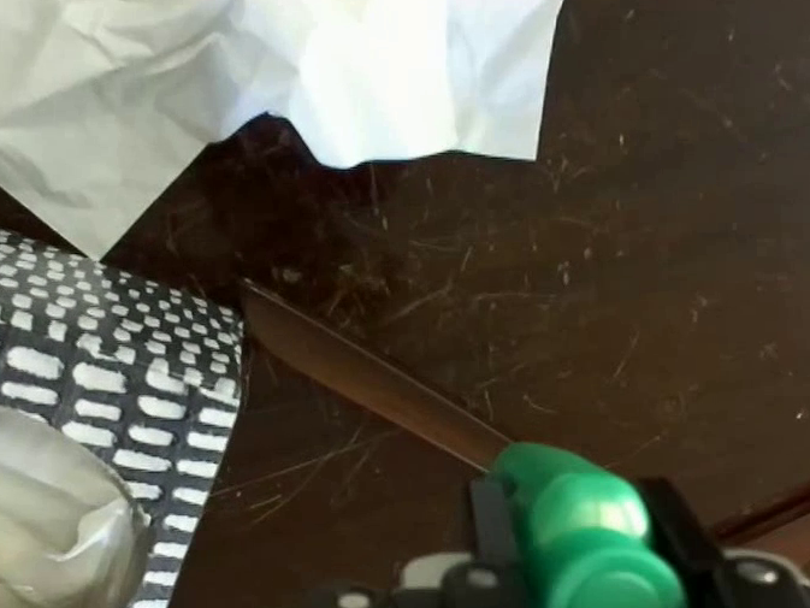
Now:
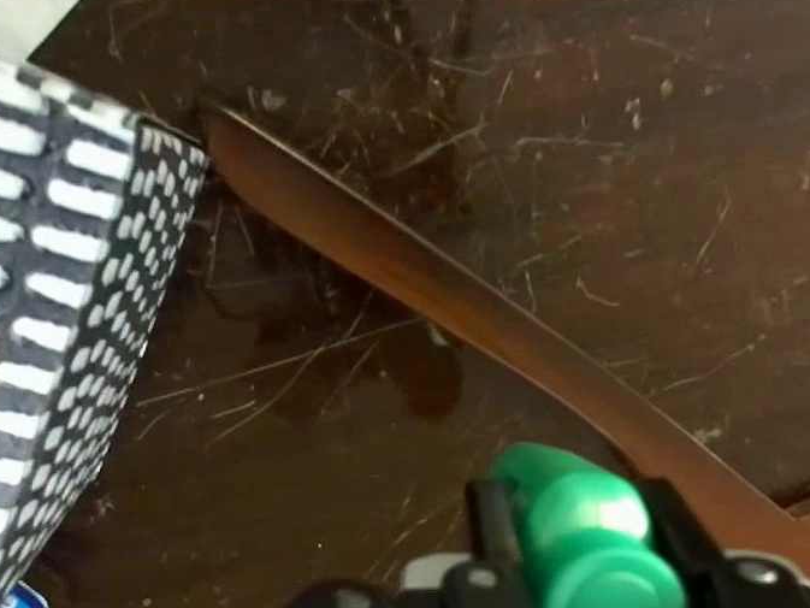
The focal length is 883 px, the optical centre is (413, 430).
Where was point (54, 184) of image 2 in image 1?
[191, 435]
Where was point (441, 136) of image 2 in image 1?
[418, 295]
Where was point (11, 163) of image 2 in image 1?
[165, 425]
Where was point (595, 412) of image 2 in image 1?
hidden
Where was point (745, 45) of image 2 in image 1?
[646, 220]
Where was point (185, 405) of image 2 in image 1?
[227, 500]
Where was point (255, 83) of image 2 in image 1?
[278, 264]
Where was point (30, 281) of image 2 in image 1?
[175, 493]
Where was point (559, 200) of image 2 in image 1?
[509, 338]
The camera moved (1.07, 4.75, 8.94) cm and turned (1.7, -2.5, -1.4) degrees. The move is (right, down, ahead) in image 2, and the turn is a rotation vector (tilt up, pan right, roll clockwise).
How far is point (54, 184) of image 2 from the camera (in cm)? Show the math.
In image 1: (191, 435)
Lens distortion: small
With the camera's turn undone = (191, 435) rotated by (-1.7, 2.5, 1.4) degrees = (231, 456)
Shift in y = 456 - 184 = 272 px
Pixels from centre = 456 - 430 = 26 px
Depth = (focal length × move down - pixels from centre × move ahead) / shift = (883 × 4.75 - 26 × 8.94) / 272 = (4194.25 - 232.44) / 272 = 3961.81 / 272 = 14.6 cm
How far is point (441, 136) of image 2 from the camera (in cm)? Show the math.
In image 1: (418, 295)
Lens distortion: small
With the camera's turn undone = (418, 295) rotated by (-1.7, 2.5, 1.4) degrees = (459, 322)
Shift in y = 322 - 136 = 186 px
Pixels from centre = 322 - 430 = -108 px
Depth = (focal length × move down - pixels from centre × move ahead) / shift = (883 × 4.75 - (-108) × 8.94) / 186 = (4194.25 - (-965.52)) / 186 = 5159.77 / 186 = 27.7 cm
